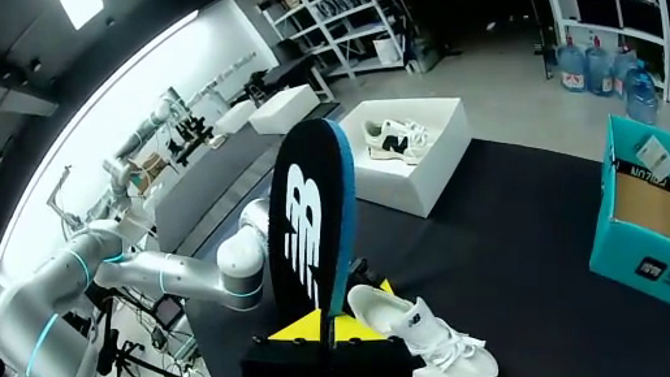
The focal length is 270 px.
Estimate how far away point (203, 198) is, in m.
1.522
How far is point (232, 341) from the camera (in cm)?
67.0
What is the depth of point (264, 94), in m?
3.410
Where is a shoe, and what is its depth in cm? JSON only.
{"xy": [392, 138], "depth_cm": 76.9}
